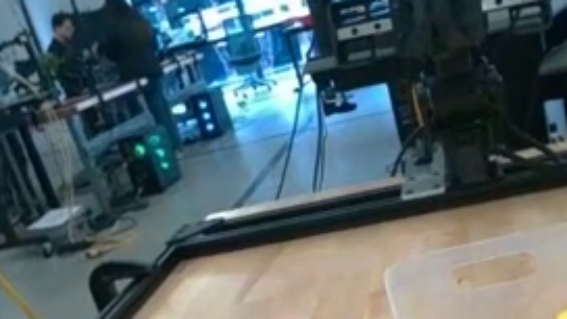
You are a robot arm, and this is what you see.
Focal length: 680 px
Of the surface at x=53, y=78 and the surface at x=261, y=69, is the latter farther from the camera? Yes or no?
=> yes
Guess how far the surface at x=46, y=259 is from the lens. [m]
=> 3.90
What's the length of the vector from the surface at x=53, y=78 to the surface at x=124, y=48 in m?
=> 0.65
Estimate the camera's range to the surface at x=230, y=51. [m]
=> 4.94
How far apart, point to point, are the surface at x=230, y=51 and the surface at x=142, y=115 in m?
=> 0.83
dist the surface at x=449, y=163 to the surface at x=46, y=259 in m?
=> 3.54
